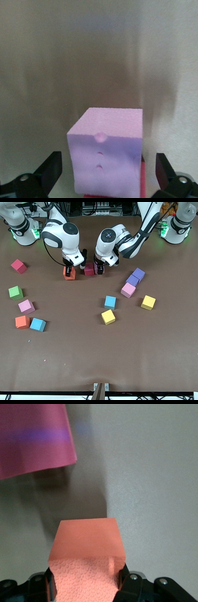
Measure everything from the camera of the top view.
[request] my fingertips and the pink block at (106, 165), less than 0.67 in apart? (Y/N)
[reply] N.
